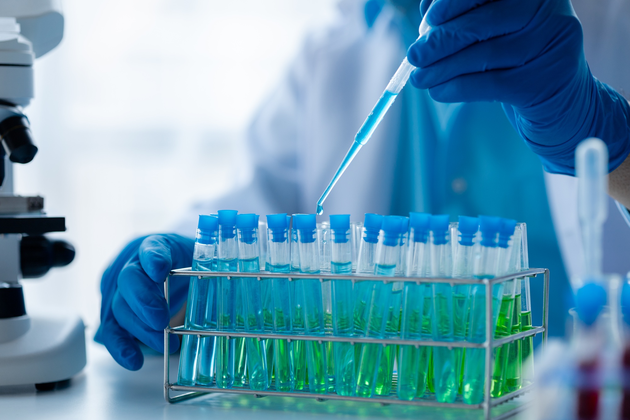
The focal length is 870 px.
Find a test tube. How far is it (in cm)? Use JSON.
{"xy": [479, 309], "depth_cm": 45.1}
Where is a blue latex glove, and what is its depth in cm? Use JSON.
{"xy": [143, 296], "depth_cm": 52.4}
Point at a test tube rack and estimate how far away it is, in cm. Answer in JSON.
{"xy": [352, 340], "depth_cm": 46.2}
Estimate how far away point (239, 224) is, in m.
0.500
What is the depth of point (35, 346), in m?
0.562
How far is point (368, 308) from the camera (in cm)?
47.2
